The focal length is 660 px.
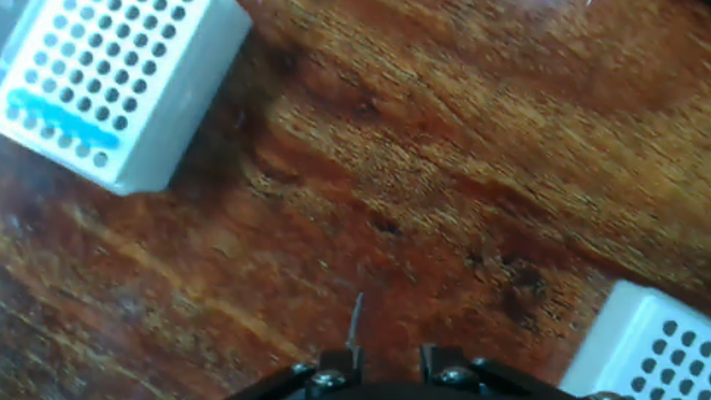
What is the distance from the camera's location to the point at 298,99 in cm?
39.4

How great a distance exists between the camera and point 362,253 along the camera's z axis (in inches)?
15.39

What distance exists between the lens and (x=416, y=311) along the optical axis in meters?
0.388

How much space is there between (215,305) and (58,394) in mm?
107

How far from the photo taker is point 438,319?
387 mm

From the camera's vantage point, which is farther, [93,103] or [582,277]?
[582,277]

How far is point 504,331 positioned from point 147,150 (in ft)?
0.727

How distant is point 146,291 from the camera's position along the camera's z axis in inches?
15.92

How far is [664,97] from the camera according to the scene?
0.370m

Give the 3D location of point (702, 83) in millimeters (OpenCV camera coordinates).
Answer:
(200, -67, 368)

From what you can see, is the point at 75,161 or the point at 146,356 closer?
the point at 75,161

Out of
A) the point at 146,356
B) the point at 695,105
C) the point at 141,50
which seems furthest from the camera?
the point at 146,356

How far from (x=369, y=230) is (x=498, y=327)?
0.308ft

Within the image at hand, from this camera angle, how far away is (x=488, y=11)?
1.249 feet

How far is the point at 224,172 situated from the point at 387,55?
4.68 inches

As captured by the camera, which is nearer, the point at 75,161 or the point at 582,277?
the point at 75,161

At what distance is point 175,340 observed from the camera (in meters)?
0.403

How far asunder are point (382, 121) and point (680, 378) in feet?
0.681

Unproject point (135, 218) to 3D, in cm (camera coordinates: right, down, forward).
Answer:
(-12.9, 1.1, 40.4)

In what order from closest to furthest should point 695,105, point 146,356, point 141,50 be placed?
point 141,50, point 695,105, point 146,356

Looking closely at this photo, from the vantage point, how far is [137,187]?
36.8 centimetres

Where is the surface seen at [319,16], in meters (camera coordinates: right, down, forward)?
(-0.021, -0.108, 0.392)

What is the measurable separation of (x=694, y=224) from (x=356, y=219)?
0.639 feet
